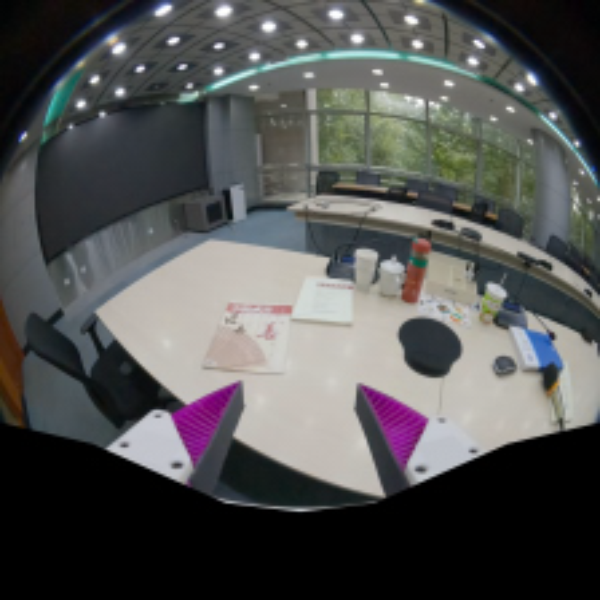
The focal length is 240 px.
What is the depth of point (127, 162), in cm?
240.8
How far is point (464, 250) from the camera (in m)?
1.510
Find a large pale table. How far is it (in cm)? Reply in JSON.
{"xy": [295, 362], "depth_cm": 56.6}
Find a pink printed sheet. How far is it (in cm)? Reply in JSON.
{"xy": [250, 336], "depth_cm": 64.8}
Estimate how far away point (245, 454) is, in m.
1.080
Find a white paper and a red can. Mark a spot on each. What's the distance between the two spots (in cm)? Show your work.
White paper: pixel (325, 301), depth ~ 77.2 cm
Red can: pixel (413, 274), depth ~ 70.6 cm
Offset in the image plane ~ 30.3 cm
Depth offset = 77.2 - 70.6 = 6.6 cm
Straight-line distance = sqrt(offset in the image plane**2 + depth offset**2) = sqrt(30.3**2 + 6.6**2) = 31.0 cm
